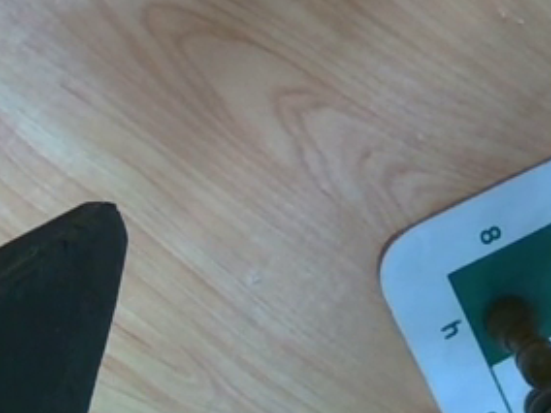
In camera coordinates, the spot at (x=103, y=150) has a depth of 238 millimeters.
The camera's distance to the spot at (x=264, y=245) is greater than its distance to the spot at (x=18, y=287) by 140 millimeters.
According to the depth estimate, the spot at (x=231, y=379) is 266 millimeters from the camera.
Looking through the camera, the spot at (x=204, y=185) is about 243 millimeters away.
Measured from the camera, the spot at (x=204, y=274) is 253 millimeters away.
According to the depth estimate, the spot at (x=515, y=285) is 261 millimeters from the camera.
